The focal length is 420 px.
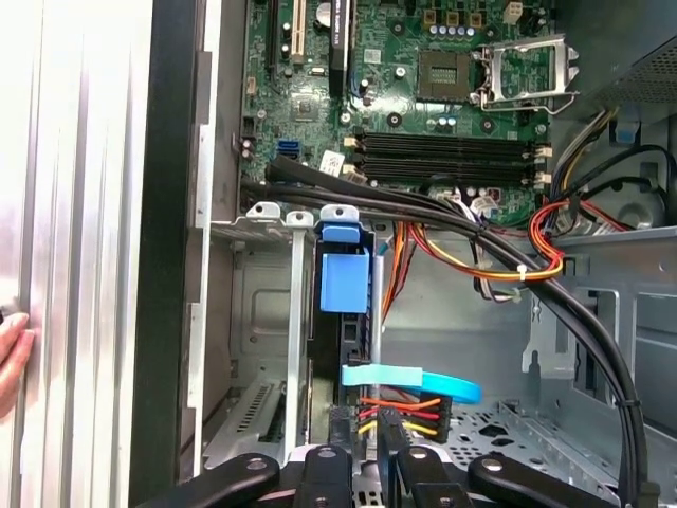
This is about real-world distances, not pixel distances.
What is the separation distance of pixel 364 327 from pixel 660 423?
16.3cm

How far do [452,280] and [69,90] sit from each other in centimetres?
35.6

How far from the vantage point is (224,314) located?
1.029 feet

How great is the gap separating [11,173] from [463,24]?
38.9 cm

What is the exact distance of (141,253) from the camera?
17.0cm

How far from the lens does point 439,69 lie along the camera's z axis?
0.332 meters

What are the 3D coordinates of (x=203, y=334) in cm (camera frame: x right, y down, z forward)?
(-5.8, 3.3, 17.8)

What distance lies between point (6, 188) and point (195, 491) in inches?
14.28

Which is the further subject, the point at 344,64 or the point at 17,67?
the point at 17,67

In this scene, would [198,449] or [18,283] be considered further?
[18,283]

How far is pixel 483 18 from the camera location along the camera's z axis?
333mm

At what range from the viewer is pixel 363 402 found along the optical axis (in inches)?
7.51

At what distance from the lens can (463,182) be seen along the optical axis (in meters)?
0.324

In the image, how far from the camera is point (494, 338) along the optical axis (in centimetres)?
34.8

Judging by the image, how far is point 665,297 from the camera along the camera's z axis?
0.694 feet

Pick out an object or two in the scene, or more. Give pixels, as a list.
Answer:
- light blue data cable [407,379]

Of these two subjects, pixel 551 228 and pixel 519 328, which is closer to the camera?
pixel 551 228

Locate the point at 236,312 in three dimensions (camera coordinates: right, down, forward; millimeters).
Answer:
(-83, 44, 339)
